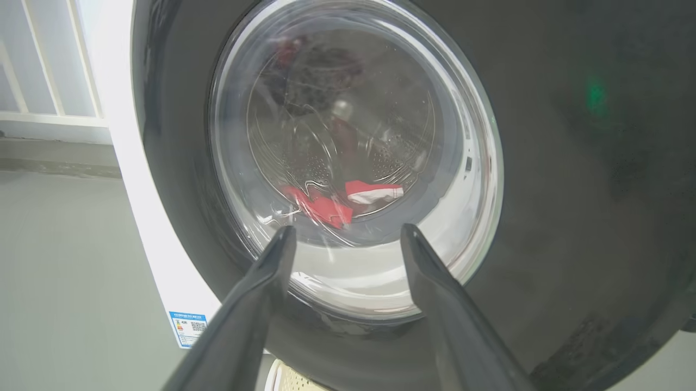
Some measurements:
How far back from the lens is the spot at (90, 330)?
58.1 centimetres
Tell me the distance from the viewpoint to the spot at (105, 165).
104.4 centimetres
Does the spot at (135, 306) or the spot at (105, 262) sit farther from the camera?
The spot at (105, 262)
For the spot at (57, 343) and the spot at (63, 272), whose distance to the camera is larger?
The spot at (63, 272)
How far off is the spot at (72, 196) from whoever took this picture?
101.4 centimetres
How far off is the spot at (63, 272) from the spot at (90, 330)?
27.8 centimetres
